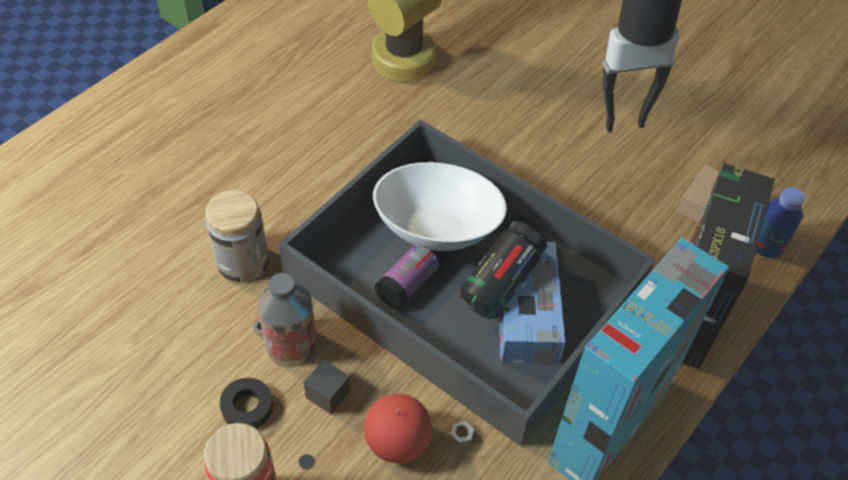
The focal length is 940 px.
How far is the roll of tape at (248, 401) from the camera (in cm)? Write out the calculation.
Physical size ≈ 6.6 cm
Edge pixels: (220, 398), (272, 405)
Size in the image = √((272 − 220)² + (405 − 398)²) = 52 px
Depth = focal length × physical size ÷ size in the image = 940 × 6.6 ÷ 52 = 119.3 cm
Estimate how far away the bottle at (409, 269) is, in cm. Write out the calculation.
Physical size ≈ 4.3 cm
Edge pixels: (400, 260), (422, 282)
Size in the image = √((422 − 400)² + (282 − 260)²) = 31 px
Depth = focal length × physical size ÷ size in the image = 940 × 4.3 ÷ 31 = 130.4 cm
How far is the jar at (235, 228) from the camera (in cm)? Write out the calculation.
Physical size ≈ 12.9 cm
Edge pixels: (228, 191), (246, 281)
Size in the image = √((246 − 228)² + (281 − 191)²) = 92 px
Depth = focal length × physical size ÷ size in the image = 940 × 12.9 ÷ 92 = 131.8 cm
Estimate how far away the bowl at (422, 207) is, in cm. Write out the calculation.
Physical size ≈ 17.6 cm
Edge pixels: (376, 207), (505, 207)
Size in the image = 505 − 376 = 129 px
Depth = focal length × physical size ÷ size in the image = 940 × 17.6 ÷ 129 = 128.2 cm
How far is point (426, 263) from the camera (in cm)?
126.4
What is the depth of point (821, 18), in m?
1.663
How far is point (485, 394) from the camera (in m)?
1.124
